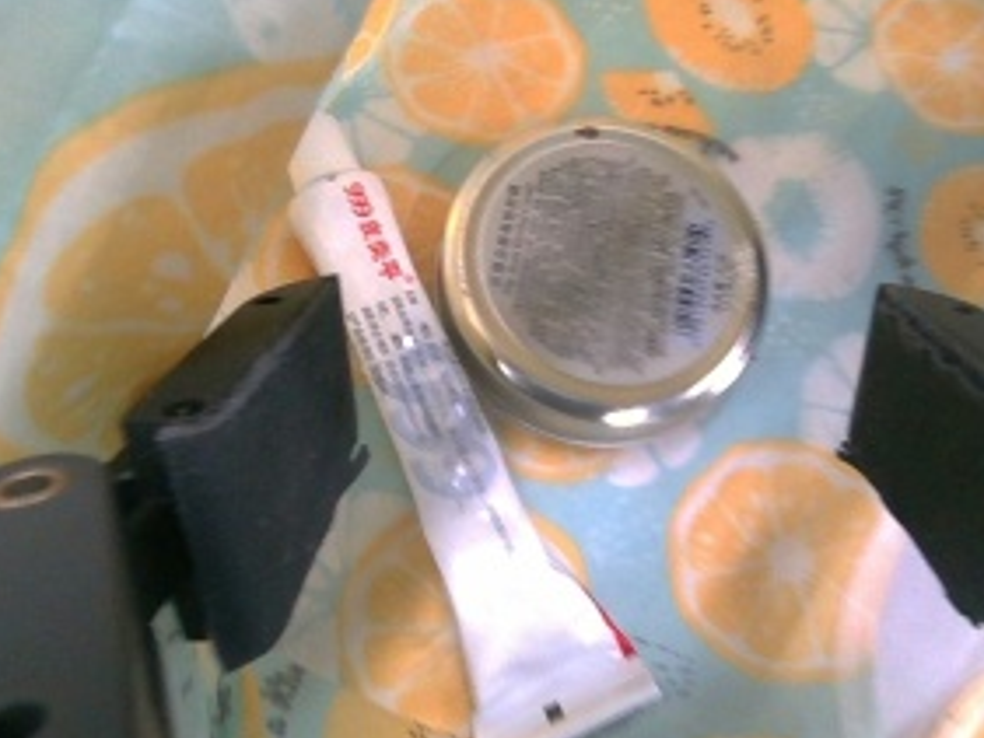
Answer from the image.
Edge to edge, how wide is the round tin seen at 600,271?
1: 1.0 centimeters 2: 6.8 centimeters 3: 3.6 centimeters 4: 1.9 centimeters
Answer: 2: 6.8 centimeters
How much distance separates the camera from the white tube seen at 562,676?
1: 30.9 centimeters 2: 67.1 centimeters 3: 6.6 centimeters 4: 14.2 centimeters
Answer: 4: 14.2 centimeters
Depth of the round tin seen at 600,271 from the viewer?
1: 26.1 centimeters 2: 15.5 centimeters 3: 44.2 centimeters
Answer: 2: 15.5 centimeters
